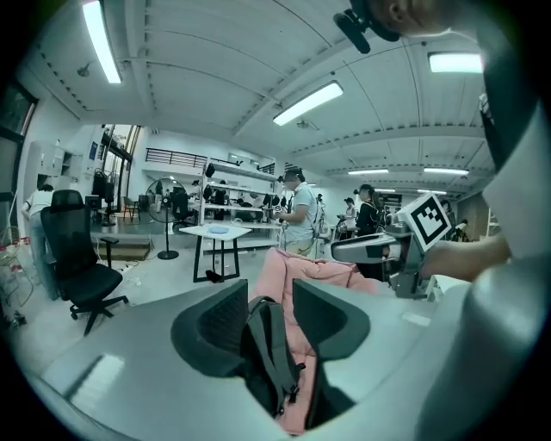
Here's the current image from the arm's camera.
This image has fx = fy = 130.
> I want to know how far the point at (316, 152) is from the camera. Give it in cm. Leave out the unit.
330
> Find the distance between the point at (329, 271) and the camera. Give it in cm. Leave out the unit.
66
> Could you figure out which of the point at (250, 252) and the point at (362, 255) is farther away?
point at (250, 252)
> Going by depth from the camera, is the point at (228, 250) the nearer one relative to the point at (303, 201)?
No
> Let me know the depth of the point at (192, 268). Give it in cm. Leave out the unit.
185
